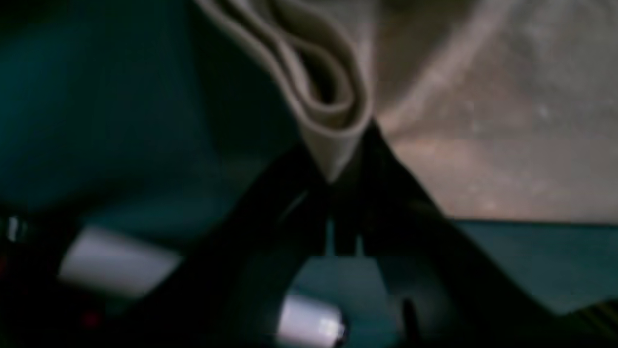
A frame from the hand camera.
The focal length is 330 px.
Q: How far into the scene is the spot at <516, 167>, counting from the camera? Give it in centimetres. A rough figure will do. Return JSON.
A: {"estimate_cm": 12}
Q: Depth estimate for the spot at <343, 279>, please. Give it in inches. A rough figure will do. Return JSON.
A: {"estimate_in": 5}
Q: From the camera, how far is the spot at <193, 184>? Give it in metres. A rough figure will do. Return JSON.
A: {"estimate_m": 0.12}
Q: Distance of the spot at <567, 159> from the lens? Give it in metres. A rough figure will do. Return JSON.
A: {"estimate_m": 0.12}
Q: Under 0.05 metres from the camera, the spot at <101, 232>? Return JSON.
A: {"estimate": false}
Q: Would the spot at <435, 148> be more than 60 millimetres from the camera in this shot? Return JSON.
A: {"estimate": true}
